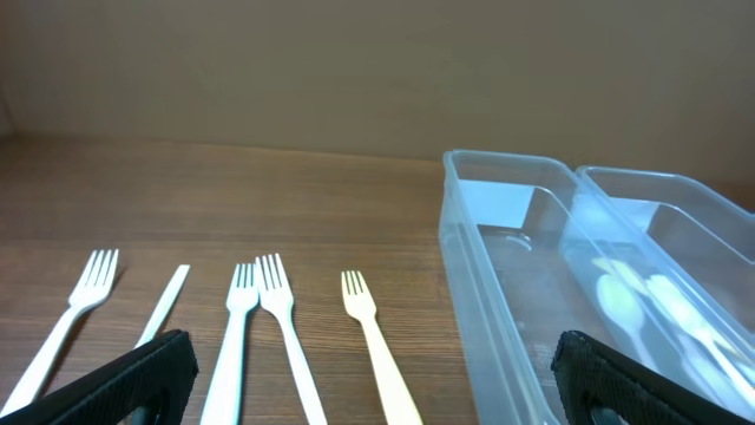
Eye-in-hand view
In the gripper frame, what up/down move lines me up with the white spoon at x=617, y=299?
down 14.4 centimeters
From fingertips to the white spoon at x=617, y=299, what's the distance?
32.4 centimeters
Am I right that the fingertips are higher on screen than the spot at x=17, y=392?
yes
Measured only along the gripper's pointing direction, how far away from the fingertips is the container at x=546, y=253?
29.7 centimeters
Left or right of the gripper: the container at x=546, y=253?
right
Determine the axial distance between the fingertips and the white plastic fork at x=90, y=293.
18.8 centimeters
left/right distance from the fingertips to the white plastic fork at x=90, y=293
left 24.4 centimeters
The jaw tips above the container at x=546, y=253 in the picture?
no
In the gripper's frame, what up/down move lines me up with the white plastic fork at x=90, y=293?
down 13.0 centimeters
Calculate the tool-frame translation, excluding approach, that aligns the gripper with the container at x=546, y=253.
right 19.0 centimeters; down 15.7 centimeters
